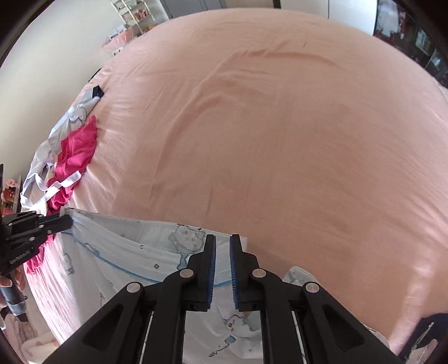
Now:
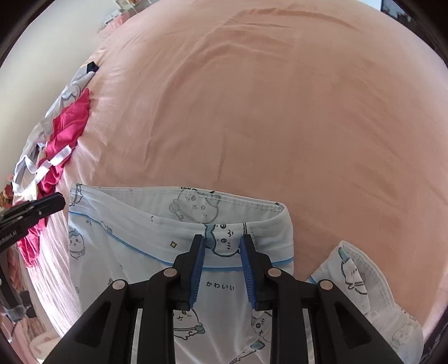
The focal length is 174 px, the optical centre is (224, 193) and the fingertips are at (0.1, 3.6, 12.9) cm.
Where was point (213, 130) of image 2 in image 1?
[204, 180]
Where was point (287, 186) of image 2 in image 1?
[256, 226]
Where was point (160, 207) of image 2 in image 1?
[161, 236]
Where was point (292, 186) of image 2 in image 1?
[260, 226]
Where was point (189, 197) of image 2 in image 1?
[183, 231]
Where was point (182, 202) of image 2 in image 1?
[178, 235]
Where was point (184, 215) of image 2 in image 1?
[178, 244]
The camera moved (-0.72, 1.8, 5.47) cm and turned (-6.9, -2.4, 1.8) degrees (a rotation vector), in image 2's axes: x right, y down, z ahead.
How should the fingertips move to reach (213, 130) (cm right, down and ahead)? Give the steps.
Match in image 1: (204, 180)
Lens distortion: too large to triangulate
Estimated depth ≈ 15.1 cm
Right of the camera ≈ -1.0 cm
Down from the camera ≈ -5.8 cm
Offset = (right, down, depth) - fingertips = (-1.0, -5.8, 15.1) - (0.1, 3.6, 12.9) = (-1.1, -9.4, 2.2) cm
Between the fingers? no
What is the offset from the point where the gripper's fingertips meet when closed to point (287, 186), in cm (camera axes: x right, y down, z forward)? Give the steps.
Match in image 1: (256, 226)
Lens distortion: too large to triangulate
Estimated depth ≈ 12.7 cm
Right of the camera ≈ 4.8 cm
Down from the camera ≈ -0.6 cm
Offset = (right, down, depth) - fingertips = (4.8, -0.6, 12.7) - (0.1, 3.6, 12.9) = (4.7, -4.2, -0.2) cm
Between the fingers? no
